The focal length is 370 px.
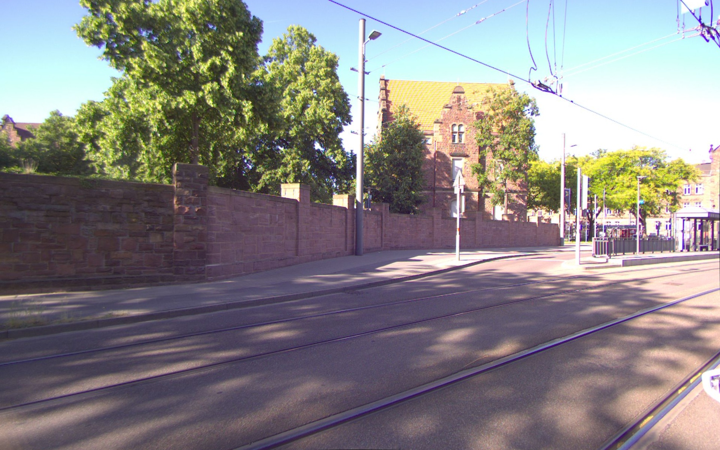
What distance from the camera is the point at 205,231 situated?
919 cm

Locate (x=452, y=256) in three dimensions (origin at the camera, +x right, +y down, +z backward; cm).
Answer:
(421, 131, -1731)

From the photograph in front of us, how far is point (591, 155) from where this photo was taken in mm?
59772

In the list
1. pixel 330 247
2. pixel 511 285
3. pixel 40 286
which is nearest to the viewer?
pixel 40 286

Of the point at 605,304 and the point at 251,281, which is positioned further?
the point at 251,281

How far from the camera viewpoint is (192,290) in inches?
305

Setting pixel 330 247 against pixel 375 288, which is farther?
pixel 330 247

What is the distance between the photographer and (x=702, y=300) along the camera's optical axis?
8.17m

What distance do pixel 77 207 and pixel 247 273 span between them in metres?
4.06

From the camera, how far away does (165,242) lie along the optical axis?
28.6ft

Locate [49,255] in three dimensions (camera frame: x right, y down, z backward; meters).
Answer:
(-6.42, 0.56, -7.56)

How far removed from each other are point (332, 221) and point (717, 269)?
15.6 meters

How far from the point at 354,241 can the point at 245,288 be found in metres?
9.20

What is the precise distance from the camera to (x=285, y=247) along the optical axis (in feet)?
40.7

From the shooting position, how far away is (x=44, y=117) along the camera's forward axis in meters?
59.7

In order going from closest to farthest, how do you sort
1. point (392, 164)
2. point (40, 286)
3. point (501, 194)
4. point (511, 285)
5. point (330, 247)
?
point (40, 286) < point (511, 285) < point (330, 247) < point (392, 164) < point (501, 194)

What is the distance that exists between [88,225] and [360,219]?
40.1 ft

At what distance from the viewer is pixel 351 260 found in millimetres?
13892

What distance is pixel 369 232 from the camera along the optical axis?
19.7 metres

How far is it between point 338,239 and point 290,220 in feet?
12.9

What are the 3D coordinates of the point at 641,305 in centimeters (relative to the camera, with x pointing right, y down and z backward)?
(564, 151, -749)

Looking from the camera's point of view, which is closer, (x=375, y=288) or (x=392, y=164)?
(x=375, y=288)

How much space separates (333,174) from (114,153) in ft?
81.6
